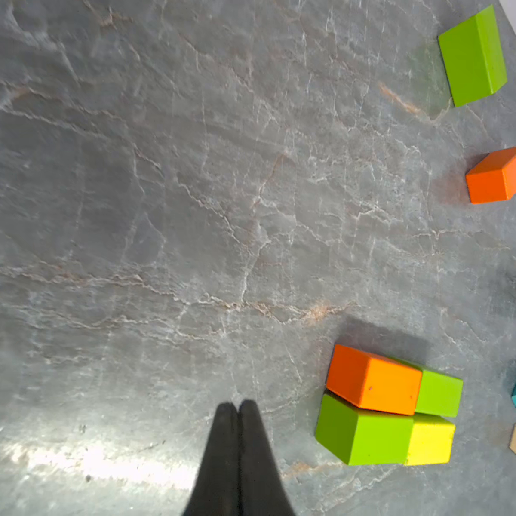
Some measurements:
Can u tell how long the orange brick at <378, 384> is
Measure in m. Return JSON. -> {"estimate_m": 0.065}
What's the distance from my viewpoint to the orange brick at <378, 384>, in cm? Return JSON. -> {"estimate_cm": 18.5}
